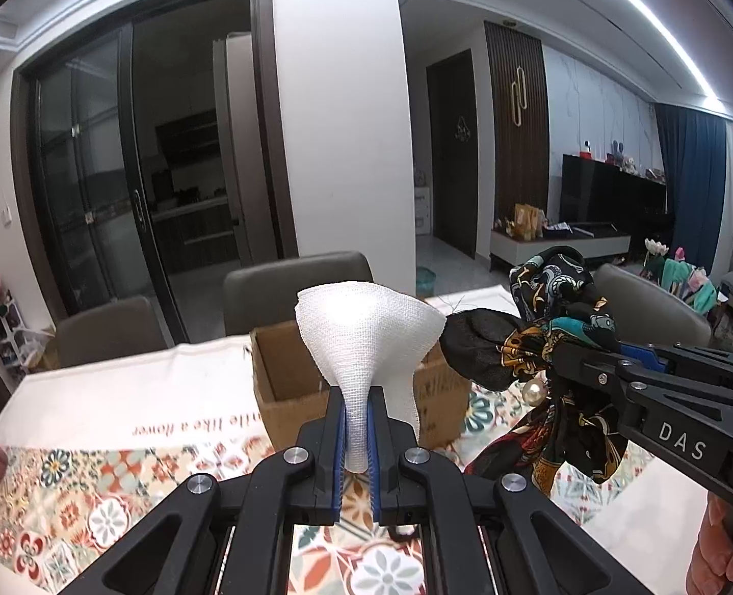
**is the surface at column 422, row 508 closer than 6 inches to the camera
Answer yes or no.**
yes

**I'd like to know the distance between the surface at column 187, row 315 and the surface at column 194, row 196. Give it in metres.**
1.600 metres

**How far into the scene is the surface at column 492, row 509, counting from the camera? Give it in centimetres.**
5.9 centimetres

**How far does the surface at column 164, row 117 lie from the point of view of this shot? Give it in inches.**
95.7 inches

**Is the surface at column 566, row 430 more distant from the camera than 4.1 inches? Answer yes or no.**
yes

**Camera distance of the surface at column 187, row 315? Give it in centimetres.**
227.5 centimetres

